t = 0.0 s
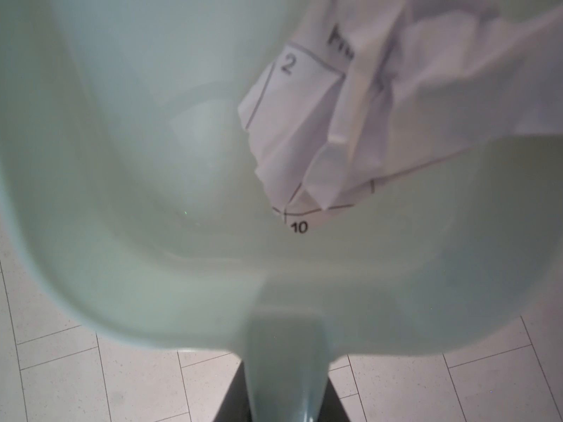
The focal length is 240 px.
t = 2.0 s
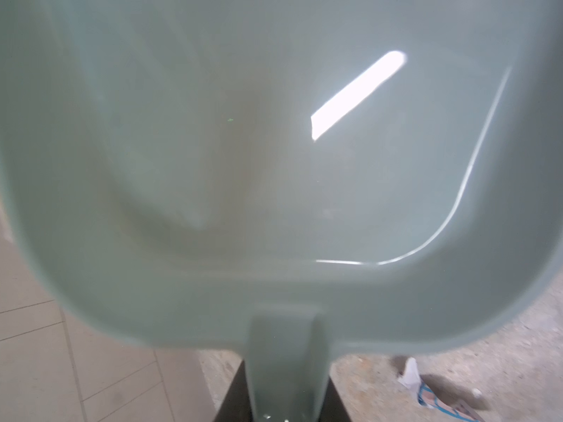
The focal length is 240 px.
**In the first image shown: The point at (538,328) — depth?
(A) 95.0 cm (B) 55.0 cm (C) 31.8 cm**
C

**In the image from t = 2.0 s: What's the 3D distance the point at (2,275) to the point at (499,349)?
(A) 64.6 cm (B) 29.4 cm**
A

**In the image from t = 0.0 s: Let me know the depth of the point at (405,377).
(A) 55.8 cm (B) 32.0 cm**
B

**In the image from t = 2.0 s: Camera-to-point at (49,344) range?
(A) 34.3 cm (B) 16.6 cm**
A

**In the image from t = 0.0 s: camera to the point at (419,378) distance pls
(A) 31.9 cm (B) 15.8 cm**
A

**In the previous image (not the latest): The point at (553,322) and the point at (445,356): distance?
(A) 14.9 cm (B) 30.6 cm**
A

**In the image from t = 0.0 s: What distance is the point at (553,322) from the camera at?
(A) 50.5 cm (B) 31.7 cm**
B

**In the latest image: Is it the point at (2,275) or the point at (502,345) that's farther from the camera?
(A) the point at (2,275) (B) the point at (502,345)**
A

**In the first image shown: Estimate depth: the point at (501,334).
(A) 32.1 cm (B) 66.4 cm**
A

